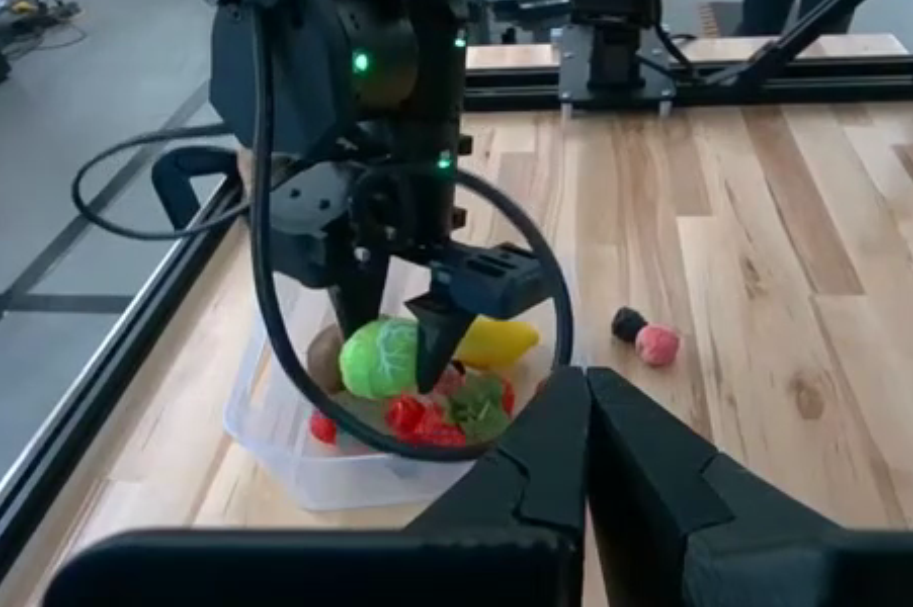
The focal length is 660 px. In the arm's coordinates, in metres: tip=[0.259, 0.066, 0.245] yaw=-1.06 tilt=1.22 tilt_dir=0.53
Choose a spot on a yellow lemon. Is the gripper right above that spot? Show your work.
Yellow lemon: at (501, 344)
Going straight down, the gripper lands: below the picture
Offset right in the picture ≈ -0.050 m
Offset up in the picture ≈ 0.239 m
Picture right, in the arm's axes = (cos(yaw), sin(yaw)) = (cos(-1.06), sin(-1.06)) = (0.489, -0.872)
Picture up, in the arm's axes = (-sin(yaw), cos(yaw)) = (0.872, 0.489)
Move = offset right * picture right + offset up * picture up = -0.050 * (0.489, -0.872) + 0.239 * (0.872, 0.489) = (0.184, 0.160) m
Goal = tip + move = (0.259, 0.066) + (0.184, 0.160) = (0.443, 0.226) m
Length of the move = sqrt(0.184^2 + 0.160^2) = 0.244 m
Lined up (within 0.02 m)? 0.244 >= 0.02, so no
